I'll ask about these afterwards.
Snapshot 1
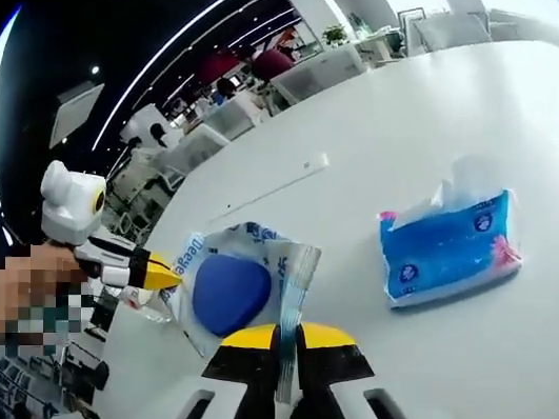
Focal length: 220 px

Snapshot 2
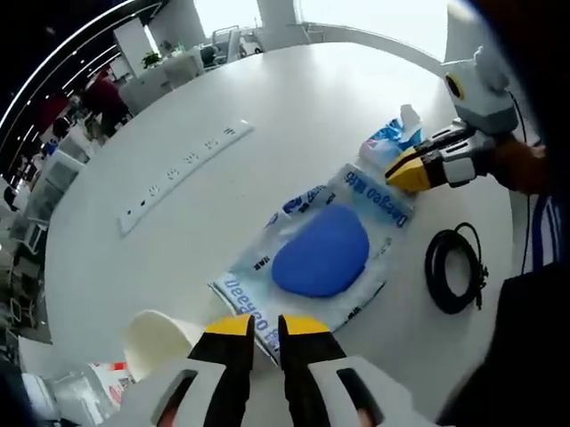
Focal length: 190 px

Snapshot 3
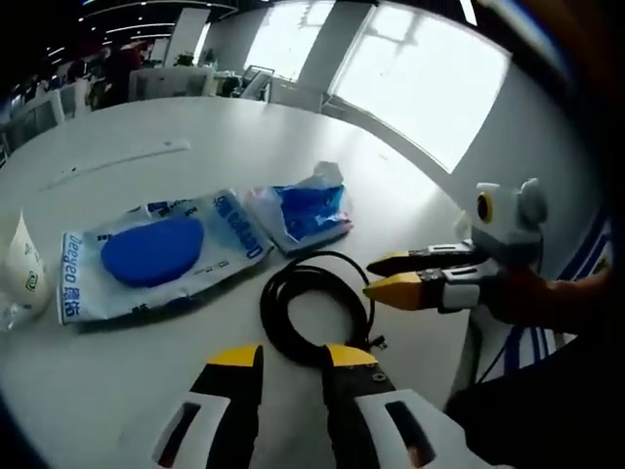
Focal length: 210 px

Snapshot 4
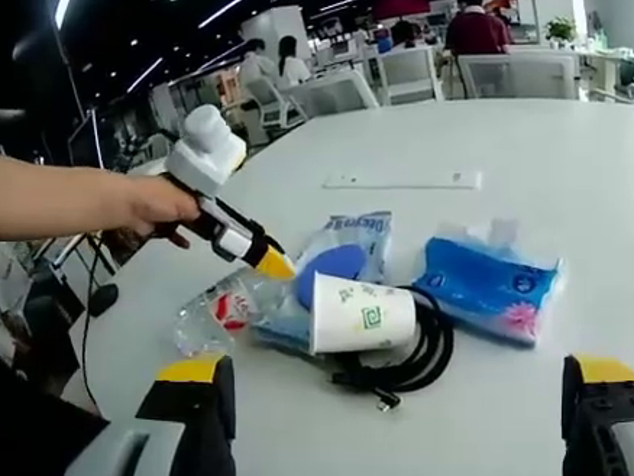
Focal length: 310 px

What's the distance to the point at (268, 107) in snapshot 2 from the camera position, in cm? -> 34.8 cm
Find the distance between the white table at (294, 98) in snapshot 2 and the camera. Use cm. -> 35.0 cm
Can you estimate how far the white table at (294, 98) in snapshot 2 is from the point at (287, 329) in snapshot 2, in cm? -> 42.9 cm
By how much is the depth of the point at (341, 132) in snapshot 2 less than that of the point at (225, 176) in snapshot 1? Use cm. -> 44.2 cm
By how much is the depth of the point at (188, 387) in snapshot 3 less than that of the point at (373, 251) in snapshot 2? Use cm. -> 6.9 cm
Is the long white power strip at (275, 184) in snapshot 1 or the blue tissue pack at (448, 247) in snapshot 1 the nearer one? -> the blue tissue pack
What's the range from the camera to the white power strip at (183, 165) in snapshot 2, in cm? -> 32.0 cm
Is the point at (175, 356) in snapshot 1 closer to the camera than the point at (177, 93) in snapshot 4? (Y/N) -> Y
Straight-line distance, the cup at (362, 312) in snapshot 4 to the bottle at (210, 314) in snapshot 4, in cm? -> 21.1 cm
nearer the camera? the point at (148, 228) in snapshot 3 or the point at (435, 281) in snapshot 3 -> the point at (435, 281) in snapshot 3
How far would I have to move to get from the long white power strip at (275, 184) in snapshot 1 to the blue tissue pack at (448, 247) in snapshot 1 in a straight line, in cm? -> 37.5 cm
